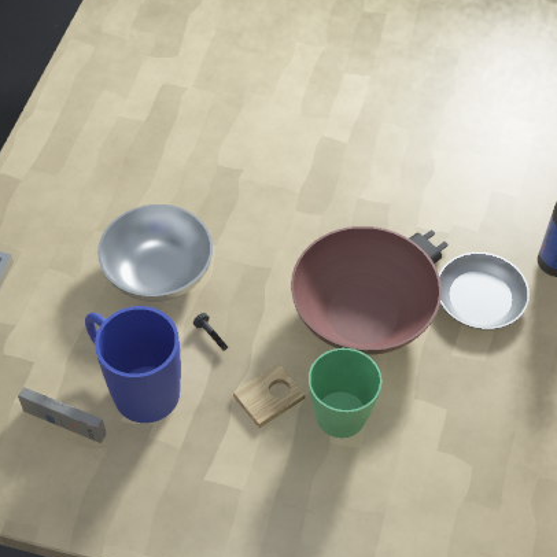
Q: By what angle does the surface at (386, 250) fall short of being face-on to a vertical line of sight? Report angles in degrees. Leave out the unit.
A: 59
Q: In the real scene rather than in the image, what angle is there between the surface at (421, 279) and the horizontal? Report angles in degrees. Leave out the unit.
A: 58
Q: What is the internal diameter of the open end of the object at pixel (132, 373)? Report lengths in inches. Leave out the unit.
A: 3.0
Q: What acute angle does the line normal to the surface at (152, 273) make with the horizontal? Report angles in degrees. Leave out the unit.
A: 90
